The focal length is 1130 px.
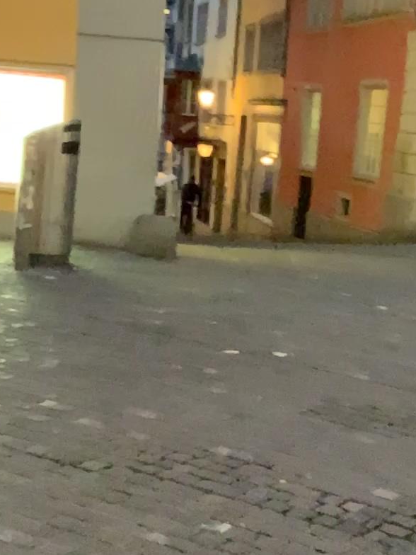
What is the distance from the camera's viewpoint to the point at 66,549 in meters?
3.38

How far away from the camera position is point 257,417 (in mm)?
4958

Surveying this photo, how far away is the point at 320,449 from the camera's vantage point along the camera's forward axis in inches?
179

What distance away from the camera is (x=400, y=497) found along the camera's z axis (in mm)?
4036

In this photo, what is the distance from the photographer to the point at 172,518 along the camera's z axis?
12.1ft

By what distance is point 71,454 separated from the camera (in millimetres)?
4319
